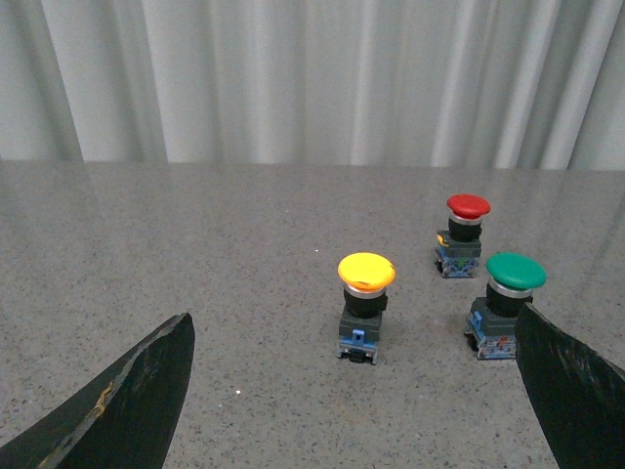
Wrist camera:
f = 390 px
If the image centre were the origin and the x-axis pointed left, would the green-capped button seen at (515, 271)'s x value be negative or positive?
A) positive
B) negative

B) negative

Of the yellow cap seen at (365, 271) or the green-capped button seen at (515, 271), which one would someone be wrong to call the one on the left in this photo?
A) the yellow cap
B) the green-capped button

B) the green-capped button

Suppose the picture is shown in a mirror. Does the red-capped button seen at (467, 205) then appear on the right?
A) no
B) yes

A) no

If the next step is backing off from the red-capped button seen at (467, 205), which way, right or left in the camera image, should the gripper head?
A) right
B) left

B) left

